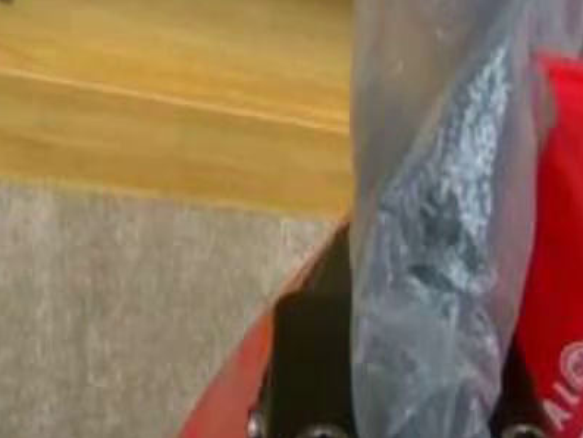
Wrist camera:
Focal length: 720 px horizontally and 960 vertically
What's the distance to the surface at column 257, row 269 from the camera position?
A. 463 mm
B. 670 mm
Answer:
B.
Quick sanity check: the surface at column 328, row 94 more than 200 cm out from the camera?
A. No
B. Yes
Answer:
A.
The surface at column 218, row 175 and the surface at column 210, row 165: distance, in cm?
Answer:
1.3 cm
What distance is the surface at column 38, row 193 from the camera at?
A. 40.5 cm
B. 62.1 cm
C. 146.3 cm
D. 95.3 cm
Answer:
B.
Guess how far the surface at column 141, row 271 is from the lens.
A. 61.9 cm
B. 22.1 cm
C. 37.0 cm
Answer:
A.
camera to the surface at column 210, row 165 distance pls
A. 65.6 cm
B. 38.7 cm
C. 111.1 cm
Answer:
A.
